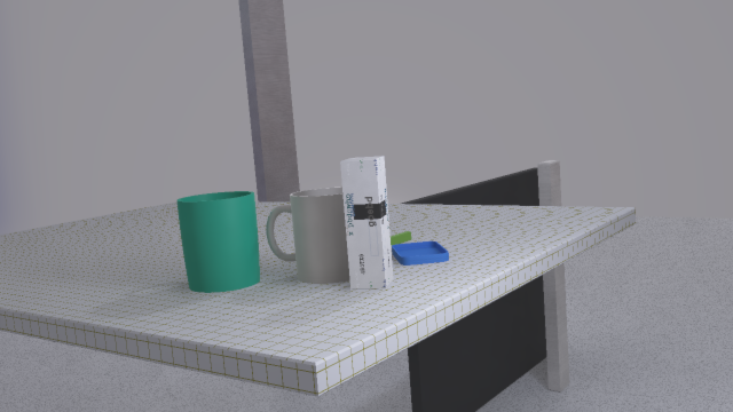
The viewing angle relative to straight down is 83 deg.
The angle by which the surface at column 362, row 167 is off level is 90 deg.
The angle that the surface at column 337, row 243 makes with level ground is 90 deg.
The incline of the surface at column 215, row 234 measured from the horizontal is 89 deg.
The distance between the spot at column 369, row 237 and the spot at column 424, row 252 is 205 mm.
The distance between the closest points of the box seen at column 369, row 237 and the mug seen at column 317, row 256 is 9 mm.
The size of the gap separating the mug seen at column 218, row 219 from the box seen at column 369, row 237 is 127 mm.
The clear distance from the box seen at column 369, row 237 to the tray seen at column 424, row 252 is 78 mm.
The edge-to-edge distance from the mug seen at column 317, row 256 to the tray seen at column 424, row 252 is 49 mm.
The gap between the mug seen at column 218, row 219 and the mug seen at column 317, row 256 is 11 mm.
